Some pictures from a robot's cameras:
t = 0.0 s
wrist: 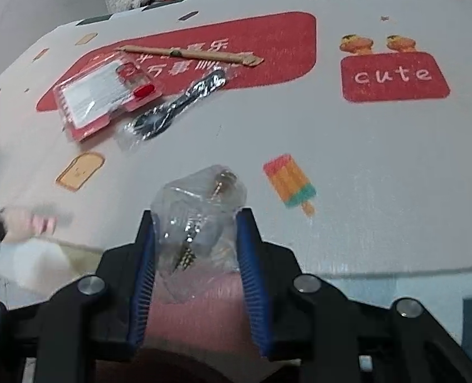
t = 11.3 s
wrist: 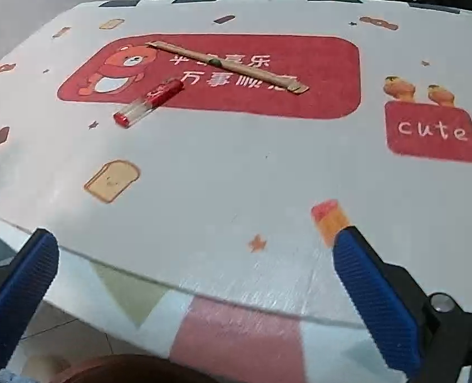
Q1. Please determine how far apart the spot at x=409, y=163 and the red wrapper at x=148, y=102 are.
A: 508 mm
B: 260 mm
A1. B: 260 mm

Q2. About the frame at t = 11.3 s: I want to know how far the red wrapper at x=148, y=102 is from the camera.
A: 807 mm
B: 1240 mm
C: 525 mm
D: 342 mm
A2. D: 342 mm

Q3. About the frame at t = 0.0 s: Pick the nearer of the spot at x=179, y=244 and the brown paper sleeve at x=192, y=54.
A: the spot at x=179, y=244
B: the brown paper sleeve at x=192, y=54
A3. A: the spot at x=179, y=244

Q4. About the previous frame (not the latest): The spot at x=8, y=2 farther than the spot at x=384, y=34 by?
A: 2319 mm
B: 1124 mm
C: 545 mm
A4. C: 545 mm

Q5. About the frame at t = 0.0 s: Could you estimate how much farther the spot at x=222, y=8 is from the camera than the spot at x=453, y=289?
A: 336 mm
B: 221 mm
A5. A: 336 mm

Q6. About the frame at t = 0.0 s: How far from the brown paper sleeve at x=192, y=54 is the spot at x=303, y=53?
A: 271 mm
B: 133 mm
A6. B: 133 mm

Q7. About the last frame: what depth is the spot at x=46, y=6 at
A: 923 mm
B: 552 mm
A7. A: 923 mm

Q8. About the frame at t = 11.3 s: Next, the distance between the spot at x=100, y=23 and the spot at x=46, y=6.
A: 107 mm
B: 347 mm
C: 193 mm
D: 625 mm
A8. D: 625 mm

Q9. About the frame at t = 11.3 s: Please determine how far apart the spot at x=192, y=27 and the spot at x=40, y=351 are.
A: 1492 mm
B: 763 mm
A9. B: 763 mm

